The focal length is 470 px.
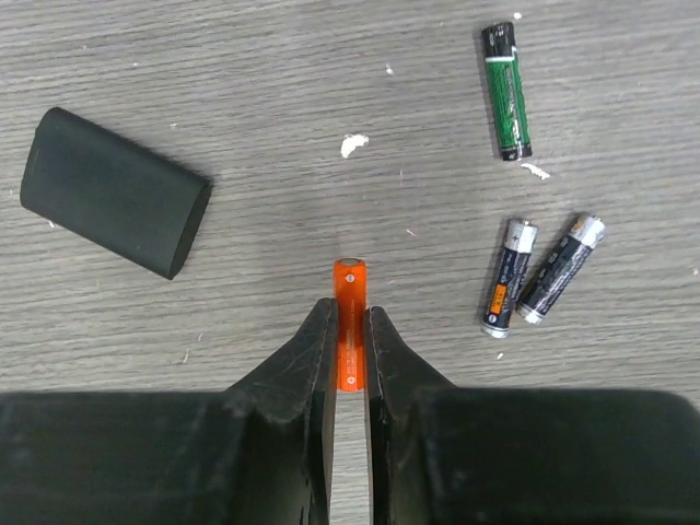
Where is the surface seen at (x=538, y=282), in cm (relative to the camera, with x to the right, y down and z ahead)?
(6.7, 0.7, 16.5)

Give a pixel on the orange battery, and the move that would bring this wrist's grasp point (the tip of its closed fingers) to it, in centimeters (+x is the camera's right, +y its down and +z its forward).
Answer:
[349,284], offset (-0.1, -1.1, -1.0)

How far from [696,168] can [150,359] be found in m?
0.213

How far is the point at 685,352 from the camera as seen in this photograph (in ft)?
0.572

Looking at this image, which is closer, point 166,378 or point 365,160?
point 365,160

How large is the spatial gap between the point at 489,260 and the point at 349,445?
9.3 cm

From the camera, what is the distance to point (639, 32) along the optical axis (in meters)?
0.151

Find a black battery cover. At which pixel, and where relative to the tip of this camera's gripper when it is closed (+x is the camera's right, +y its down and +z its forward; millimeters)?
(114, 208), offset (-85, -37, 21)

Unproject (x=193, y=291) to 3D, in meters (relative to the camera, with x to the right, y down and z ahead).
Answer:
(-0.060, 0.011, 0.181)

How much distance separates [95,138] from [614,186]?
18.2 cm

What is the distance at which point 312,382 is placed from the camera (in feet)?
0.279

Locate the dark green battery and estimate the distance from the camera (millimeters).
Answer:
[508, 93], 149 millimeters

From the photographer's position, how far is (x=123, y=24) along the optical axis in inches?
6.34

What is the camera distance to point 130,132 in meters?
0.169

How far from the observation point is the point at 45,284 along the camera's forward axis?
0.605 ft

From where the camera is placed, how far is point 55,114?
0.166m

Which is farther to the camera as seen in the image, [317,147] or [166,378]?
[166,378]

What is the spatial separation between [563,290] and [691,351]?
0.060 metres

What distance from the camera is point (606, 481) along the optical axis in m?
0.030

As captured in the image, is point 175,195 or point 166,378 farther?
point 166,378
